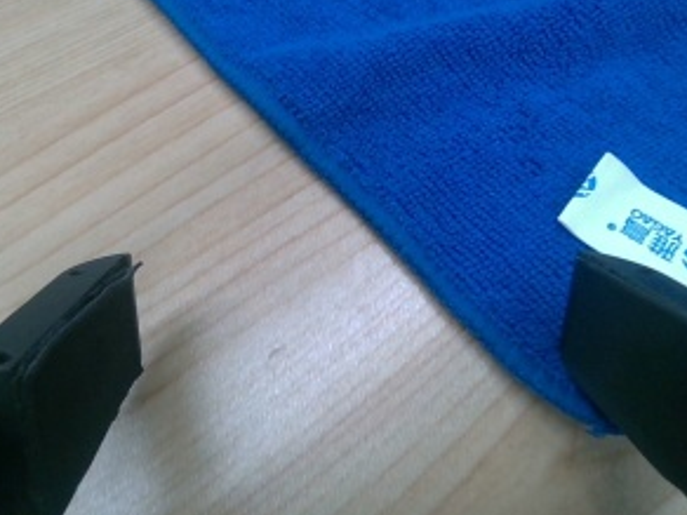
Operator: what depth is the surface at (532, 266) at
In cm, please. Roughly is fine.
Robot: 11 cm
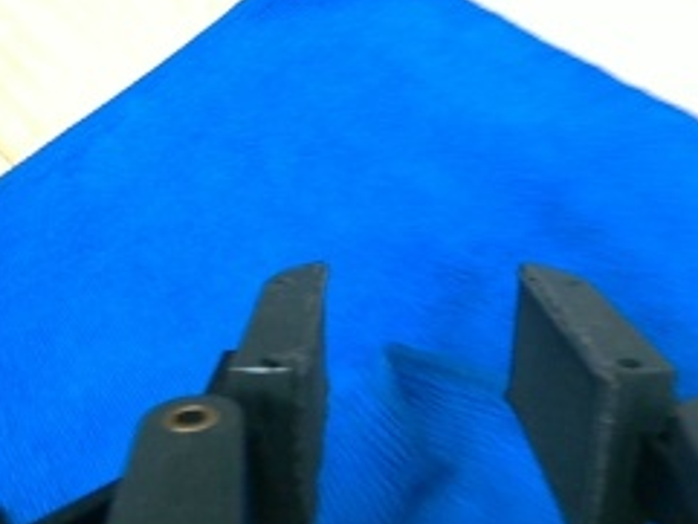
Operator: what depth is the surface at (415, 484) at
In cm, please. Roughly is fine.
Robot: 16 cm
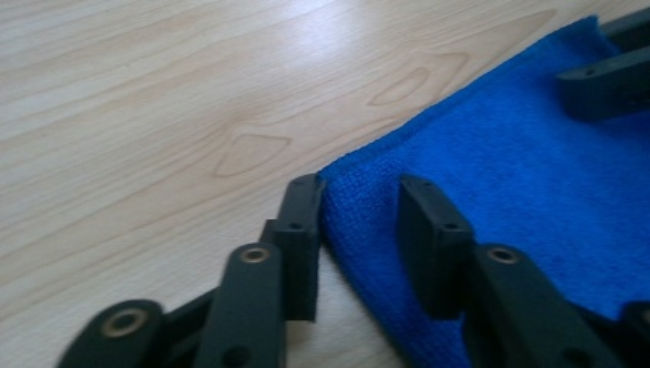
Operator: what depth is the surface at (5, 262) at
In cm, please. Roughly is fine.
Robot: 10 cm
